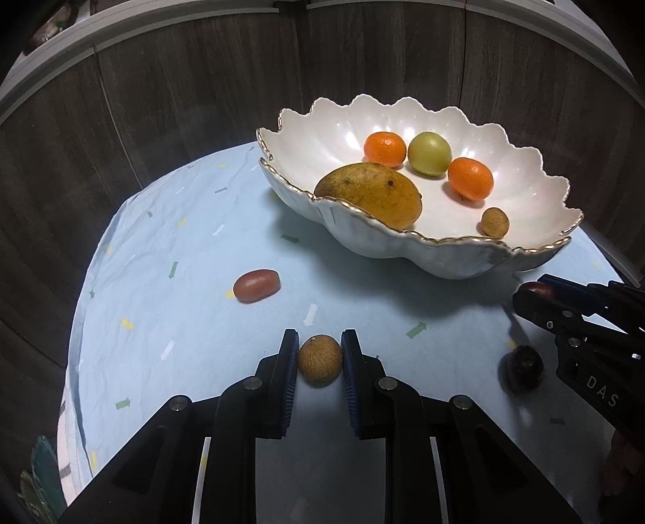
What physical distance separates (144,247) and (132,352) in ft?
0.36

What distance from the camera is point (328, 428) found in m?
0.10

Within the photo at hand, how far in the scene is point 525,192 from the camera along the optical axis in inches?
6.92

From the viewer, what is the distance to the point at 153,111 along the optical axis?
0.910 feet

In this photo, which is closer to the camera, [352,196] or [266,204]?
[352,196]

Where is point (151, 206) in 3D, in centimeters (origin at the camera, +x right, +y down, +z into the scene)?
(-20.3, -8.3, 24.2)

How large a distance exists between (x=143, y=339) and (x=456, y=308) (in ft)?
0.69

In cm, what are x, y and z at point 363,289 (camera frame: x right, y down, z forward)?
(2.8, 1.0, 15.7)

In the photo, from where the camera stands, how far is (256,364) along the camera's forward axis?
0.421 ft

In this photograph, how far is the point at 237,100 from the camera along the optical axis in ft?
1.29

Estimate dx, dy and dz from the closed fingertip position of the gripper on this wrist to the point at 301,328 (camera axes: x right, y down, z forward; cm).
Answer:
(-1.0, -0.3, 1.2)

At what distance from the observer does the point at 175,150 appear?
357 millimetres

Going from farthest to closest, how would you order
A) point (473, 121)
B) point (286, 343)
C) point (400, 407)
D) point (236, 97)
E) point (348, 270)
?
1. point (236, 97)
2. point (473, 121)
3. point (348, 270)
4. point (286, 343)
5. point (400, 407)

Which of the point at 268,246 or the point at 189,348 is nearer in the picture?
the point at 189,348

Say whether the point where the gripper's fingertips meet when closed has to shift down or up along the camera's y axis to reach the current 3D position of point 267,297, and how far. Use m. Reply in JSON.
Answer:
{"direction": "up", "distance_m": 0.020}

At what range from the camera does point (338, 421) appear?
0.11 metres

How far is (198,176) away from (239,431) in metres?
0.31

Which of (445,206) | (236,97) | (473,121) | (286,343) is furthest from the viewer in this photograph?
(236,97)

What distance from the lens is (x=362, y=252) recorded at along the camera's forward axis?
0.442ft

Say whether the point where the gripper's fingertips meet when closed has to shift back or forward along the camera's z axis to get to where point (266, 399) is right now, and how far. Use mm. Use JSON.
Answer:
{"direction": "back", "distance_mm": 57}

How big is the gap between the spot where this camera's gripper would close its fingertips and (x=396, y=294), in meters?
0.06

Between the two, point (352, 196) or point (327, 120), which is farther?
point (327, 120)

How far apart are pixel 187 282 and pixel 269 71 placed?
0.51 m

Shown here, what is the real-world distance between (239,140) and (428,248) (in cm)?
50.1

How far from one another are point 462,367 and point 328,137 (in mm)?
252

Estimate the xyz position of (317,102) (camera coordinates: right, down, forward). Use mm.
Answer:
(-2, -196, 234)

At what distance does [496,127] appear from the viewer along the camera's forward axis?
202mm
